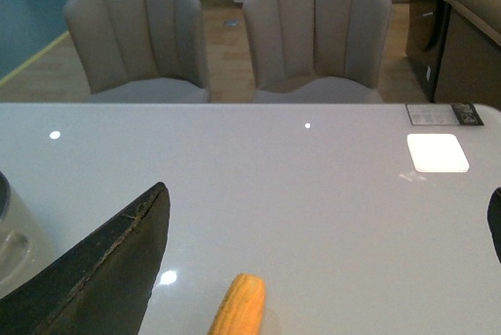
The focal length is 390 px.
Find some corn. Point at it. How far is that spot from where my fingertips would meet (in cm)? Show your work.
Where the fingertips would meet: at (327, 199), depth: about 10.0 cm
Corn: at (238, 310), depth: about 37.9 cm
Forward = object depth - fingertip depth = 37.9 - 10.0 = 27.9 cm
Right of the fingertips: about -6.5 cm
Down from the fingertips: about 17.2 cm
Total distance = sqrt(forward^2 + right^2 + down^2) = sqrt(27.9^2 + (-6.5)^2 + 17.2^2) = 33.4 cm
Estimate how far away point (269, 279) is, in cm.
46.6
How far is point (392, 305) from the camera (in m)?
0.45
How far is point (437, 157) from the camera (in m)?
0.67
